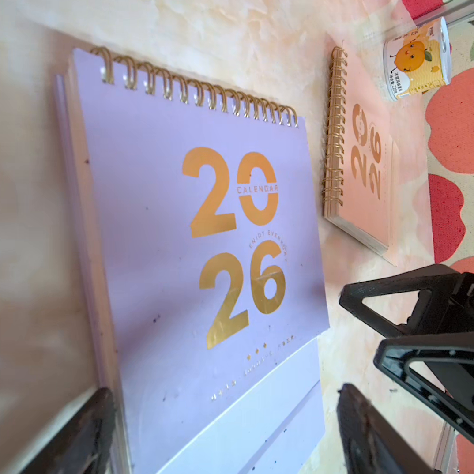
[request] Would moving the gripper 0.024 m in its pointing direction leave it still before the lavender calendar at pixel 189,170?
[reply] yes
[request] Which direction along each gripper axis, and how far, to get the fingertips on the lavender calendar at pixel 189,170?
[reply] 1.3 cm to the left / 5.5 cm up / 5.5 cm forward
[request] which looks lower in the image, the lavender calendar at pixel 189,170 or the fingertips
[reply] the fingertips
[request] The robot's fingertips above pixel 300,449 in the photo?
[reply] yes
